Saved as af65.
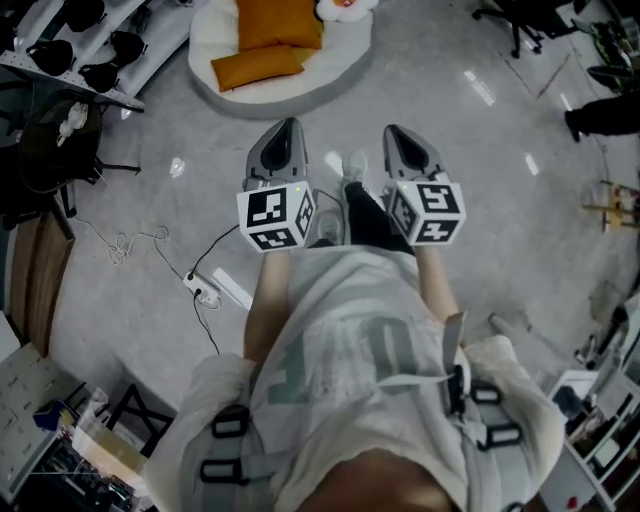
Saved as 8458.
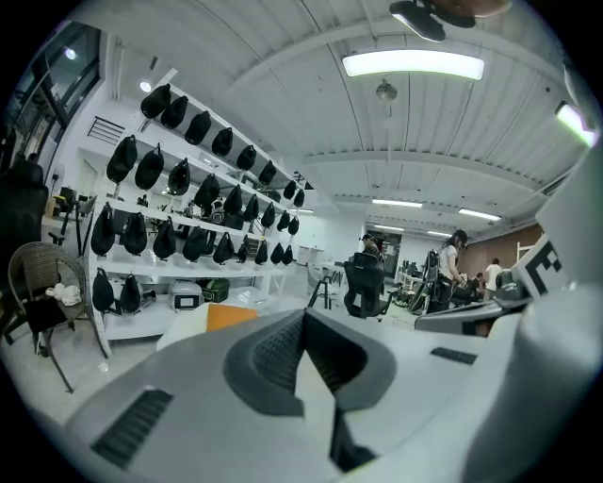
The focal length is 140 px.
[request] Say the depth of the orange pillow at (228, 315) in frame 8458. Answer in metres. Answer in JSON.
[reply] {"answer_m": 0.99}
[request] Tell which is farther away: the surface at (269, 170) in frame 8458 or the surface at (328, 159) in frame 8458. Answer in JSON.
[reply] {"answer": "surface at (328, 159) in frame 8458"}
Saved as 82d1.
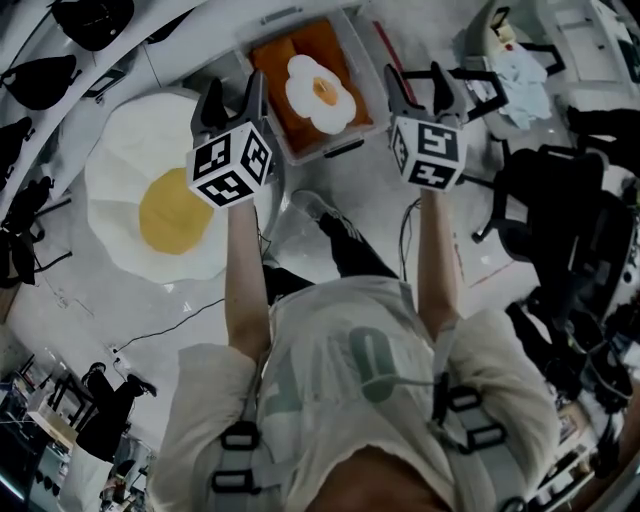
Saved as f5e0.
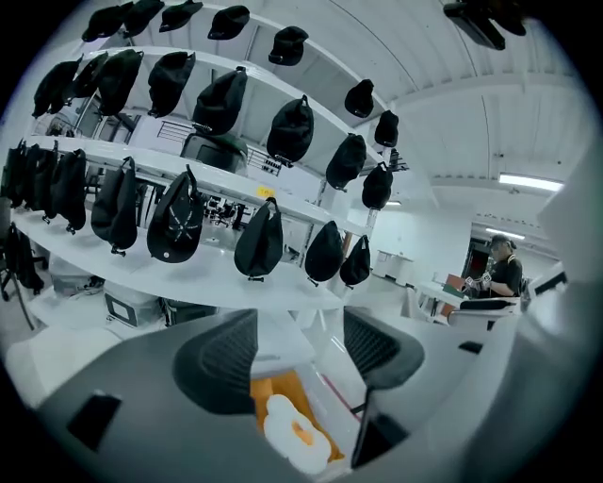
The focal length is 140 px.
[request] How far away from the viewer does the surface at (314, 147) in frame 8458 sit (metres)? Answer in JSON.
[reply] {"answer_m": 2.40}
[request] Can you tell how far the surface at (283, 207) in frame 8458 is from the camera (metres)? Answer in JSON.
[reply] {"answer_m": 1.71}
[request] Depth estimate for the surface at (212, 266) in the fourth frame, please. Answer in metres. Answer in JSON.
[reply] {"answer_m": 0.61}
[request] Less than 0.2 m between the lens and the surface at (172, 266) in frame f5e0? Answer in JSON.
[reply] {"answer": false}
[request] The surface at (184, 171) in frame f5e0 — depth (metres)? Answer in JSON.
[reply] {"answer_m": 0.30}
